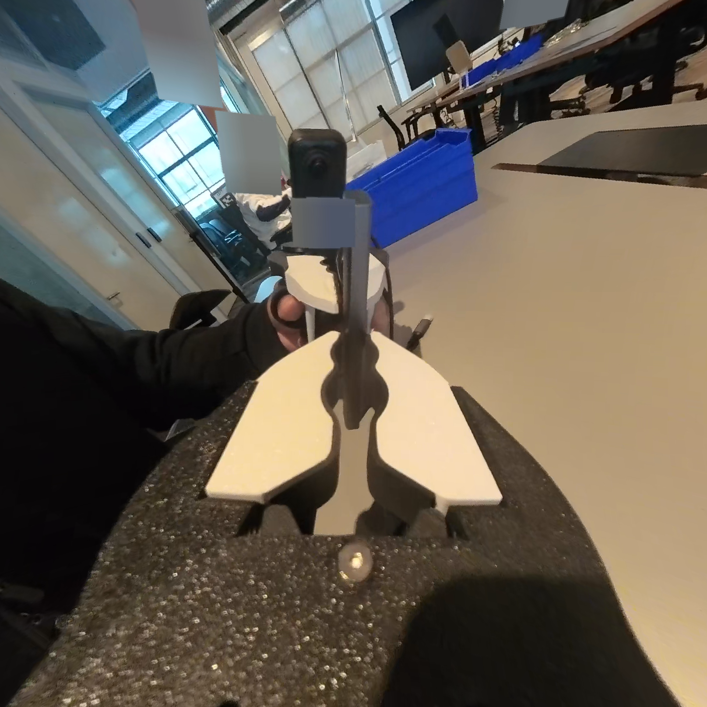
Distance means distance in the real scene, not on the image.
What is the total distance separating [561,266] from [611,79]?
2797mm

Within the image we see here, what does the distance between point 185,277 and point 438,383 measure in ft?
12.029

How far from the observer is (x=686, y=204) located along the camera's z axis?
265mm

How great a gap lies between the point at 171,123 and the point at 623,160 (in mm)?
5555

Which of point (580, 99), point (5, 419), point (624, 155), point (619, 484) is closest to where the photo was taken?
point (619, 484)

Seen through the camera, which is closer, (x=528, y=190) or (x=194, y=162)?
(x=528, y=190)

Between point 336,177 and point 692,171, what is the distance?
356 mm

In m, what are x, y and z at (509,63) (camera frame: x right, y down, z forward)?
(1.330, -2.475, 2.535)

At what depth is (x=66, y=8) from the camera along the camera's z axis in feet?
9.075

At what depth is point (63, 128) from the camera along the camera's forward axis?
2.666 meters

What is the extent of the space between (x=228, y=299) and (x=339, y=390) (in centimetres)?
383.2

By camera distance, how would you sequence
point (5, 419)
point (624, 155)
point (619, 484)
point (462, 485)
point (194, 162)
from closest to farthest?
point (462, 485) → point (619, 484) → point (5, 419) → point (624, 155) → point (194, 162)

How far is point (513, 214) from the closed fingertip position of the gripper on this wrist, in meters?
0.389

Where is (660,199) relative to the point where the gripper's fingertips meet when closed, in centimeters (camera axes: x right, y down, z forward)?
(29.7, -13.9, 14.4)

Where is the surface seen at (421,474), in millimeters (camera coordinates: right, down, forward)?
(15, 27, 66)

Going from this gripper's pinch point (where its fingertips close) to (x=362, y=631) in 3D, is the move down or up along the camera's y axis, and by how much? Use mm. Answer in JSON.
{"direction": "down", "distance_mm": 49}

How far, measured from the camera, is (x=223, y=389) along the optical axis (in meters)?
0.368

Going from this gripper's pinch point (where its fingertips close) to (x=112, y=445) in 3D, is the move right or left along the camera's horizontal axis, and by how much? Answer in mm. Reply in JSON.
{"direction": "left", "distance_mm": 240}

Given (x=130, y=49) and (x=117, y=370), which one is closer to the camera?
(x=117, y=370)

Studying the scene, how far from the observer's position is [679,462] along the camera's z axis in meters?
0.144

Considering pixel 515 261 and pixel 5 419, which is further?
pixel 515 261

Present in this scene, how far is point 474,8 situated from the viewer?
14.366ft

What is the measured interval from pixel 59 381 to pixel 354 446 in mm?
292

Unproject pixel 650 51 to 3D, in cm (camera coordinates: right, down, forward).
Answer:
(171.8, -175.0, 171.8)

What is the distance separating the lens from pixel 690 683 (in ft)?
0.333

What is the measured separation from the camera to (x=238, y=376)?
0.358 meters

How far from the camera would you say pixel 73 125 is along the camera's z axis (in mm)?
2794
